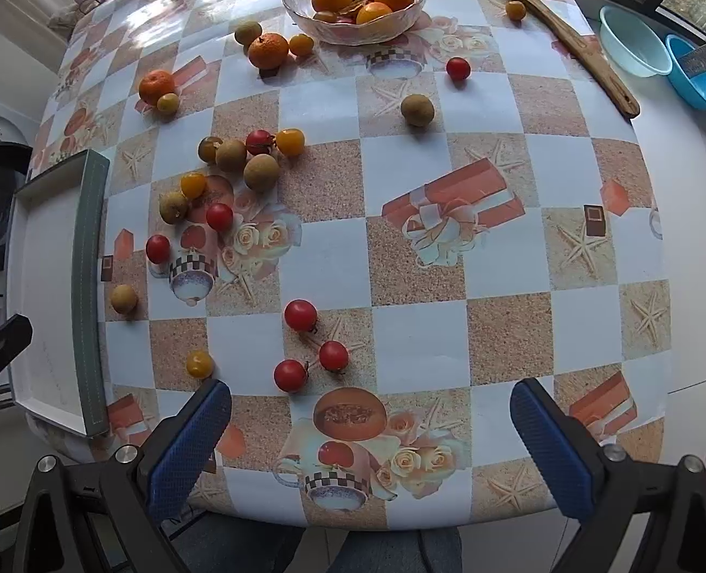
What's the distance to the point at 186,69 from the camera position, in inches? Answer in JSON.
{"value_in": 10.6}
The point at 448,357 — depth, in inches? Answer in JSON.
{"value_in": 8.8}
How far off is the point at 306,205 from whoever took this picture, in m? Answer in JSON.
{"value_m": 0.242}
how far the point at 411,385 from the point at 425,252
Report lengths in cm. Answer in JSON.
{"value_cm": 9.5}
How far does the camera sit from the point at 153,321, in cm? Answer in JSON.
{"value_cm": 25.7}
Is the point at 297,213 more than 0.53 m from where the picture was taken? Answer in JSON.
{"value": false}
